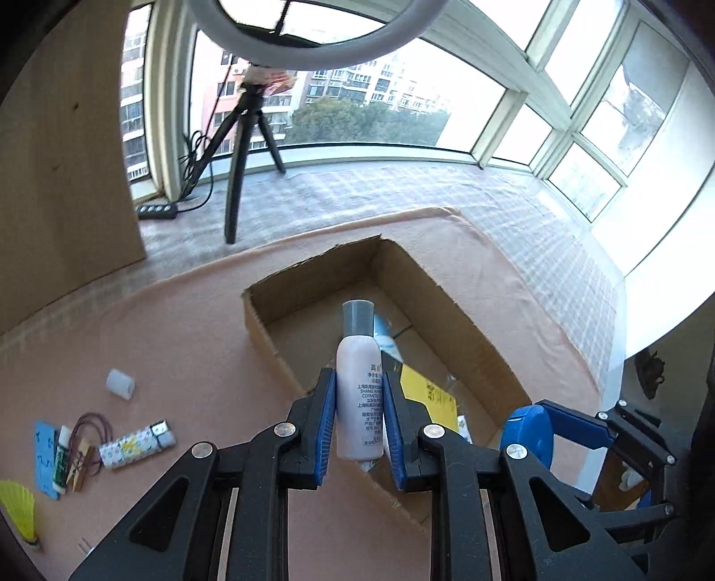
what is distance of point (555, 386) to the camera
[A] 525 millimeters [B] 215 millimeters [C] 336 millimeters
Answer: C
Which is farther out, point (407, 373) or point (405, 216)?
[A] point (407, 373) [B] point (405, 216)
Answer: B
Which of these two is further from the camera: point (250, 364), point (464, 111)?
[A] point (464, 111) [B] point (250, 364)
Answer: A
